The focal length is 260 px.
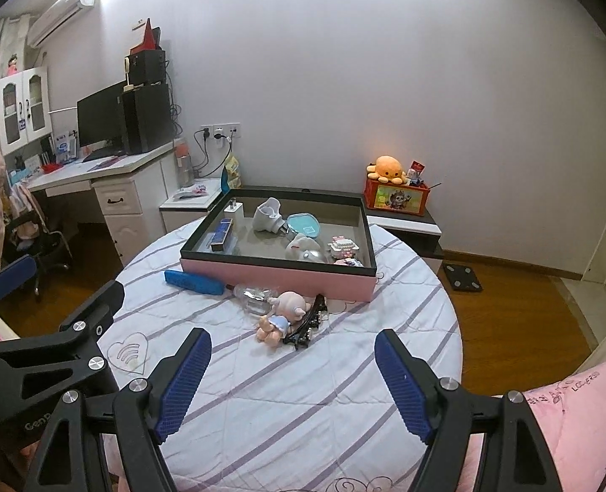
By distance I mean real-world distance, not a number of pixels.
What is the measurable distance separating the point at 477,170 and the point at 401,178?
61.4 centimetres

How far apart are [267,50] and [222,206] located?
3.742 ft

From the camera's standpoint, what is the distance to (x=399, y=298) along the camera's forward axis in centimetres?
36.4

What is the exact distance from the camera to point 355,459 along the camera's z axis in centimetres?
17.7

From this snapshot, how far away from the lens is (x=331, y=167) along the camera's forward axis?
1.452m

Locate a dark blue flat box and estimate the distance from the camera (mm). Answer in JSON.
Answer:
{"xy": [221, 235], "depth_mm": 397}

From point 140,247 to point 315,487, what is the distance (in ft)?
4.616

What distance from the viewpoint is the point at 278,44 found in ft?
3.508

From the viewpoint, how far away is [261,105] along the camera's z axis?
1.281 metres

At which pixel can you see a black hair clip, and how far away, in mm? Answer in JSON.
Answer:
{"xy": [310, 322], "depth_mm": 315}

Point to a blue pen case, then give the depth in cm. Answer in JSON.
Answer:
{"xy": [193, 282], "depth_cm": 35.4}

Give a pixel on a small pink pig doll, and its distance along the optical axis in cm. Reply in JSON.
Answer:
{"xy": [282, 314], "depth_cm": 31.0}

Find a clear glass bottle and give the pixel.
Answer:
[255, 299]

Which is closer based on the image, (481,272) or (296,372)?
(296,372)

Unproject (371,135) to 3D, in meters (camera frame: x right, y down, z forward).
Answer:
(0.380, -0.618, 1.321)

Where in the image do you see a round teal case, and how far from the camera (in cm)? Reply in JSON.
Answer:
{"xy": [304, 224], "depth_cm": 45.8}

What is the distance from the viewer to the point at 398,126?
1272 millimetres

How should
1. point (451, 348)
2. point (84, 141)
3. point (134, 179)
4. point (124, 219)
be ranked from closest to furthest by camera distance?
point (451, 348) → point (134, 179) → point (124, 219) → point (84, 141)

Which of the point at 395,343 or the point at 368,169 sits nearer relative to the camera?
the point at 395,343

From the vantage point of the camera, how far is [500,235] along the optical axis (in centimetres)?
152.4

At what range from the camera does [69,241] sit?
1703 millimetres

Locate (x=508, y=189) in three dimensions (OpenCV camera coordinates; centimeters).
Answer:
(140.6, -41.7, 133.2)

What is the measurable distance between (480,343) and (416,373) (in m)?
1.430
